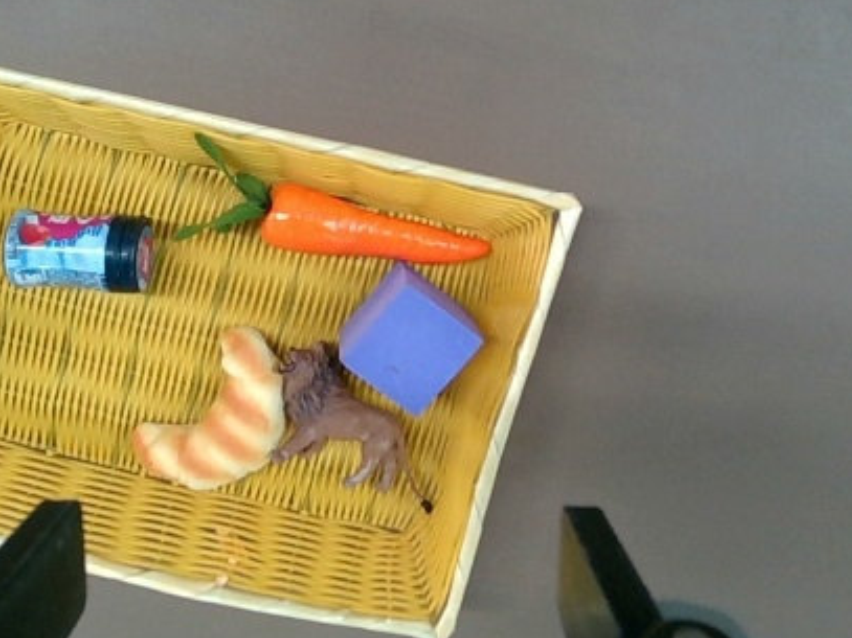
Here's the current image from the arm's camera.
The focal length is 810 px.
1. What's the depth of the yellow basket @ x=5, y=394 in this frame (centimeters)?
53.6 cm
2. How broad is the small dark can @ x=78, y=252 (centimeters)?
3.9 cm
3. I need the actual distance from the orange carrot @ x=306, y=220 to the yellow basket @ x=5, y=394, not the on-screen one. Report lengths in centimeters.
24.1 cm
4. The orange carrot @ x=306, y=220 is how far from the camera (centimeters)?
48.7 cm
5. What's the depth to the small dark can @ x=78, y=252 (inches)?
18.6 in
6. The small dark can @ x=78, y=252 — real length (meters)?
0.084 m
